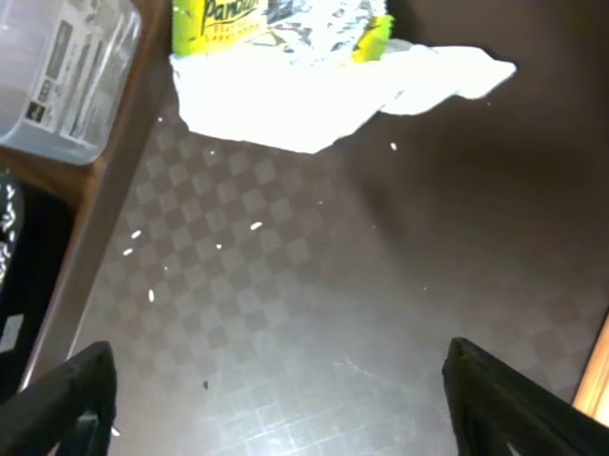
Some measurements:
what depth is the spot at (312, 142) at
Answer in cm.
22.1
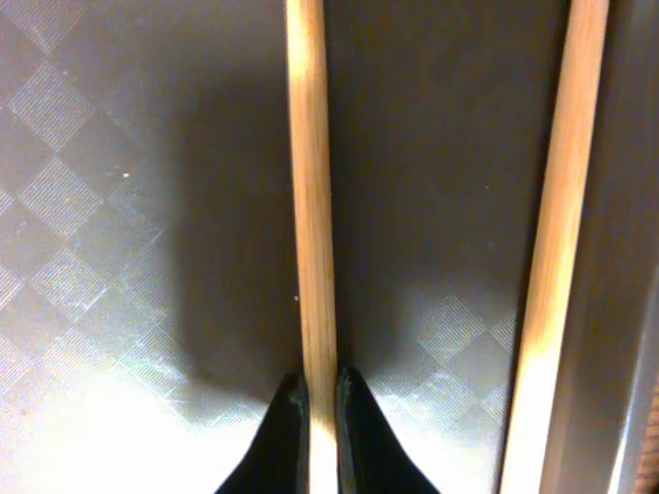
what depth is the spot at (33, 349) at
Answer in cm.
9.4
